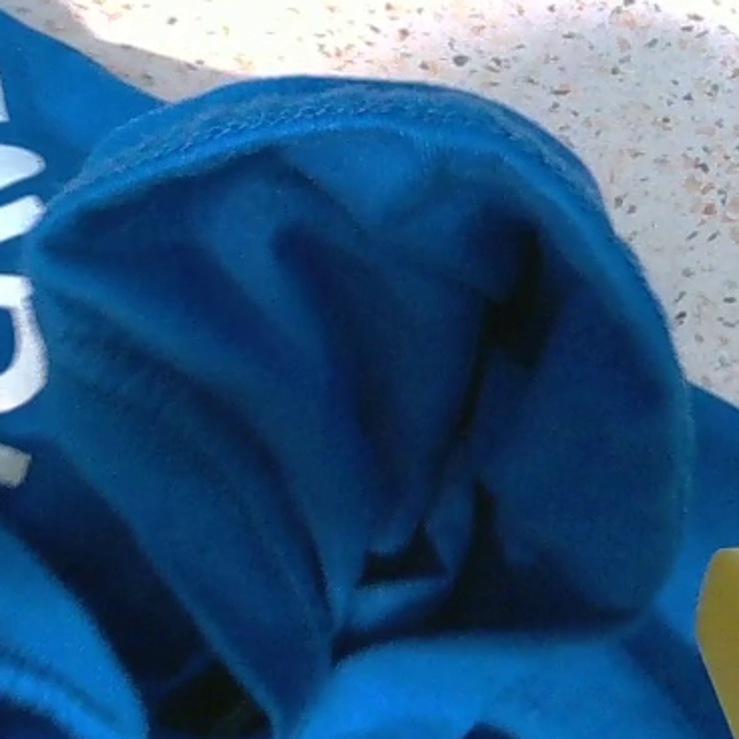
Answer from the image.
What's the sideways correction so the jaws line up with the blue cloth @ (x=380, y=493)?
13 mm to the right
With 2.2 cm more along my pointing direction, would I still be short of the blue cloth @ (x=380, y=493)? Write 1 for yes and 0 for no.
1
